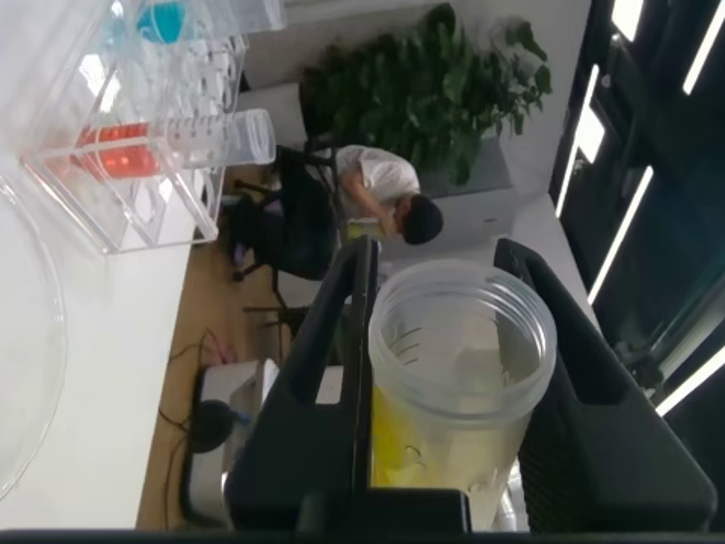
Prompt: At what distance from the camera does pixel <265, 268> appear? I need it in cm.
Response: Around 323 centimeters

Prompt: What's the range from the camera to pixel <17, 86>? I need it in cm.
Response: Around 28 centimeters

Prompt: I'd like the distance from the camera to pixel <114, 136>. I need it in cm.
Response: Around 29 centimeters

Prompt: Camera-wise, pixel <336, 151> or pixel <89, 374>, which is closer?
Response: Pixel <89, 374>

